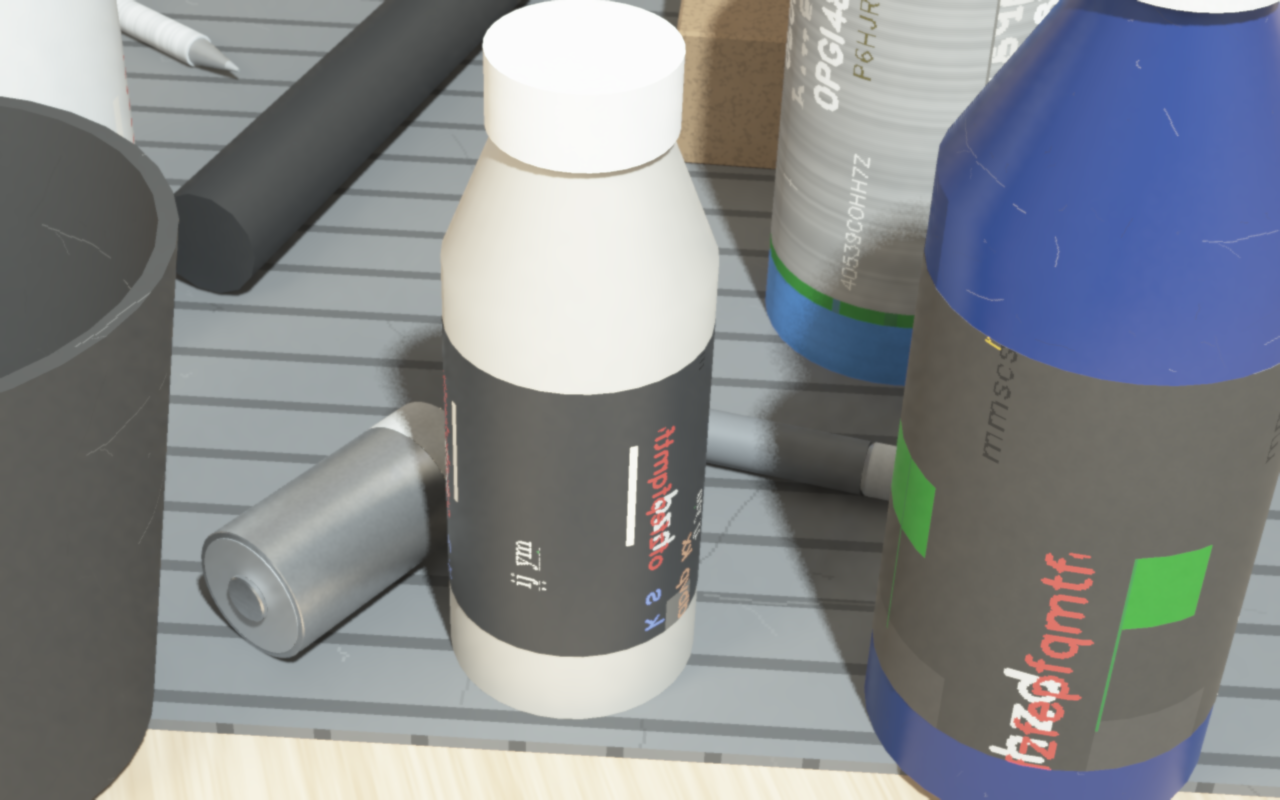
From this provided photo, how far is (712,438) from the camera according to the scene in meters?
0.42

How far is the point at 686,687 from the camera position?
375 millimetres

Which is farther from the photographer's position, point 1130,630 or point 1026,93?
point 1130,630

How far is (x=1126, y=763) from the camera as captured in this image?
343 millimetres

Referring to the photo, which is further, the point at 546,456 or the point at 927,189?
the point at 927,189

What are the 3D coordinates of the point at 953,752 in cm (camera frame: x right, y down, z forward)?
(5.2, 5.8, 34.8)

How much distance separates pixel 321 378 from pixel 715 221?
108mm

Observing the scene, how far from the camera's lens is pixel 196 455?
423 millimetres

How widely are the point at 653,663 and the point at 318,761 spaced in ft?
0.20

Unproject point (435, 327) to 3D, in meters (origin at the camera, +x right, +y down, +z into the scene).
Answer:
(-0.045, -0.016, 0.461)

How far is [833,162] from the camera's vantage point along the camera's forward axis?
1.394ft

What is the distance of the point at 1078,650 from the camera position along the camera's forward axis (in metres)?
0.33

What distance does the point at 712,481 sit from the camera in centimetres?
42.2

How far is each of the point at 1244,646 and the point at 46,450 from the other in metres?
0.22

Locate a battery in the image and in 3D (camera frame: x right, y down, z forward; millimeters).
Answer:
(333, 534), at (-54, 24, 370)

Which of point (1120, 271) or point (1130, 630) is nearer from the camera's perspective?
point (1120, 271)

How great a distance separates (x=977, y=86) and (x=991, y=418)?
11.7cm

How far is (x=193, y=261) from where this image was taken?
1.522 feet
